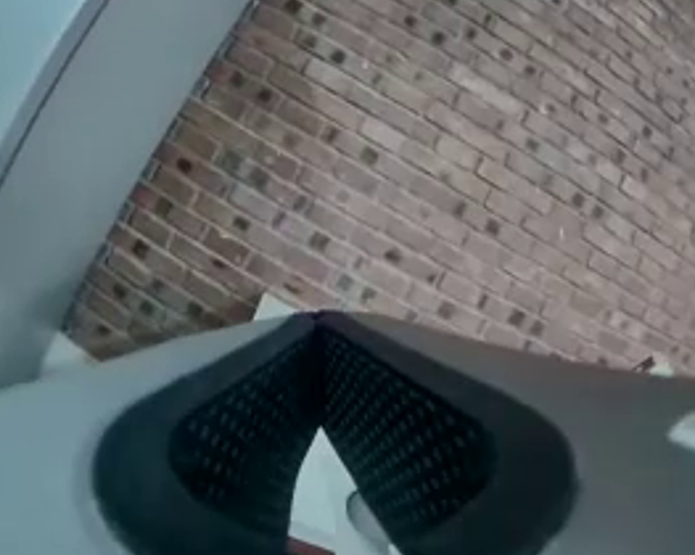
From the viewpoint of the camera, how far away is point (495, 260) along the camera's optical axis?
104.0cm

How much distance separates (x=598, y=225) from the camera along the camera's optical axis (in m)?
1.07

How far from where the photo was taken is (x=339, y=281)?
996mm

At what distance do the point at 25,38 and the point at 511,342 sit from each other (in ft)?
3.91

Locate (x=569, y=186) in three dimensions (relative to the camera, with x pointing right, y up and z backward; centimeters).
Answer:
(61.0, 21.2, -102.4)

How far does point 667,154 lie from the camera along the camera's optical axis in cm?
105.5

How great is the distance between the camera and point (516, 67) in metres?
0.92

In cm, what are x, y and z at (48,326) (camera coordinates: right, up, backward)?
(-64.8, -15.5, -79.5)

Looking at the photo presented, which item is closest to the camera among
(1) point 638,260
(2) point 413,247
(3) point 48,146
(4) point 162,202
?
(3) point 48,146

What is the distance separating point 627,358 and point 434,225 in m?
0.79

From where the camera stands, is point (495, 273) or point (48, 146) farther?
point (495, 273)

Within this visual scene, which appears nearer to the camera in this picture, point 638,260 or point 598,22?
point 598,22

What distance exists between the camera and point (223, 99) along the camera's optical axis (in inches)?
33.36

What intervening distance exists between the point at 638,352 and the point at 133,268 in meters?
1.47

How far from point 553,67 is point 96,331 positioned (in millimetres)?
1403

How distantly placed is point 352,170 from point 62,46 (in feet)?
2.36

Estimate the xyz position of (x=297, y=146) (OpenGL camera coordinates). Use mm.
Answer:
(-117, 301, -900)

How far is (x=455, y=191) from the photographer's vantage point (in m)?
0.98

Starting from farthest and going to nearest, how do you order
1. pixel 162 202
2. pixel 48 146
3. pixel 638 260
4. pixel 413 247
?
pixel 638 260 > pixel 413 247 > pixel 162 202 > pixel 48 146

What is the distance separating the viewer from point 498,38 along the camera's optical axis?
89.5cm

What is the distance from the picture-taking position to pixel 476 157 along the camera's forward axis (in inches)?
38.03

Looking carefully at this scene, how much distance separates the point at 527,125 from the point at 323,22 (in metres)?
0.60

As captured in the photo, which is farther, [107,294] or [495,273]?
[495,273]
